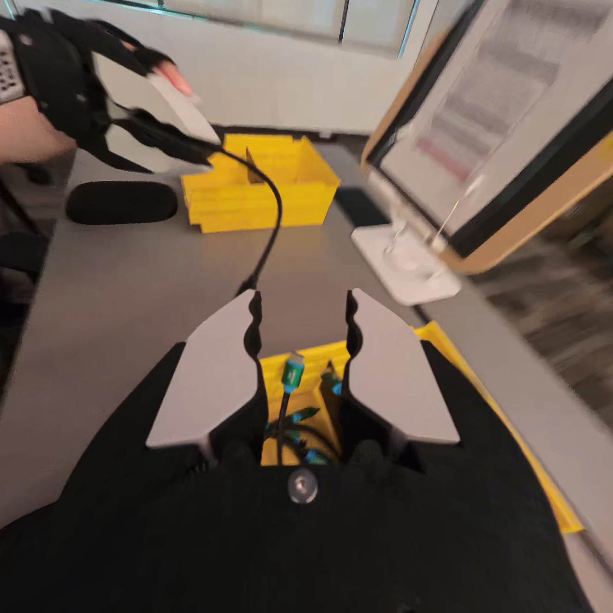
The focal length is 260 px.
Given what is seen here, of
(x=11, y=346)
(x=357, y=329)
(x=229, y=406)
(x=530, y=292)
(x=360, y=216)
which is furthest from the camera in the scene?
(x=530, y=292)

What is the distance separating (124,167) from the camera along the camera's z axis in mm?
234

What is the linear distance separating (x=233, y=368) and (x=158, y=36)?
3089mm

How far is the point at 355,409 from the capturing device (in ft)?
0.23

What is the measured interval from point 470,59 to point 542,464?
0.56 metres

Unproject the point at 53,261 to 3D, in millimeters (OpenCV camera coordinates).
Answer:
(-402, -72, 409)

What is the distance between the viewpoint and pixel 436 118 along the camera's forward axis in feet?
1.29

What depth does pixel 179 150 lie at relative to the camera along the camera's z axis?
8.24 inches

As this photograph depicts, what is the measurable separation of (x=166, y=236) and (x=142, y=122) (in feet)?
1.04

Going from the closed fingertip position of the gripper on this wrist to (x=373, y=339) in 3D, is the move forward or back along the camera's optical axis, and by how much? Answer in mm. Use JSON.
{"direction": "back", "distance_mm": 52}

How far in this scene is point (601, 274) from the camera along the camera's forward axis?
2.14 metres

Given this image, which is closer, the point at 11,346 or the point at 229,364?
the point at 229,364

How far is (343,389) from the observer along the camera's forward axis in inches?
2.98

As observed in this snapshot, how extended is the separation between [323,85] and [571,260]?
2.85 metres

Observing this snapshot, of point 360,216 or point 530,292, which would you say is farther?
point 530,292

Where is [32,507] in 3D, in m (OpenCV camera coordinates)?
(-0.251, 0.184, 0.236)

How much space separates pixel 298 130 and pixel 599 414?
11.141 ft

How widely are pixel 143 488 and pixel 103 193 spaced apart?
634mm

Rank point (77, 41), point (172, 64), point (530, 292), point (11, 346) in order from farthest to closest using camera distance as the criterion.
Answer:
point (530, 292) → point (11, 346) → point (172, 64) → point (77, 41)

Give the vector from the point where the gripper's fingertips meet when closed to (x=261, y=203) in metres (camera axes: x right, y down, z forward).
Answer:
(-0.085, -0.190, 0.346)

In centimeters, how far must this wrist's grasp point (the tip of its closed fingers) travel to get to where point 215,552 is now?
11.4

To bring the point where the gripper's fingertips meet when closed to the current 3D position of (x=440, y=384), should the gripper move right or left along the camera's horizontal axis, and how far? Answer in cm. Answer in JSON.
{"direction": "right", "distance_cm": 4.1}

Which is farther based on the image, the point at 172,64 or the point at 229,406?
the point at 172,64

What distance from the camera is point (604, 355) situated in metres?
1.54

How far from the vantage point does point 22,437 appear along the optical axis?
10.45 inches

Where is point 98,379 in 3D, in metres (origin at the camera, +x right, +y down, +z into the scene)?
(-0.254, 0.089, 0.313)

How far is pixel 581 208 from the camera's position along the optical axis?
2333 millimetres
